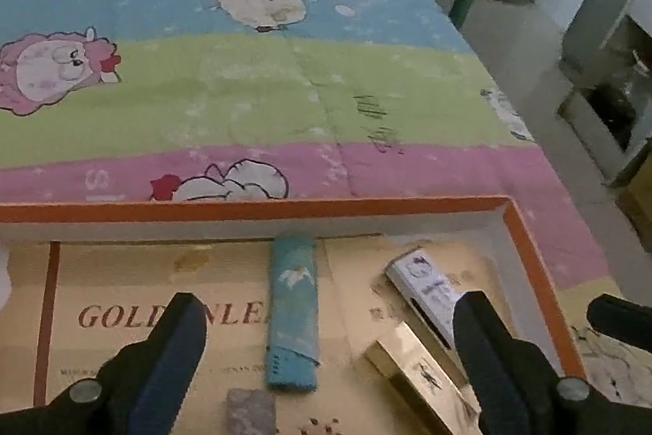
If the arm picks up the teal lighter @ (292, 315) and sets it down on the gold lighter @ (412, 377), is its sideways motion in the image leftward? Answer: No.
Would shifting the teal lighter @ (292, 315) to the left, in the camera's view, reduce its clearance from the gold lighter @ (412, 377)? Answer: No.
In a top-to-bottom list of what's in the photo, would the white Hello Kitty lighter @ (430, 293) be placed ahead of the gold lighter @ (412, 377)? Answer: Yes.
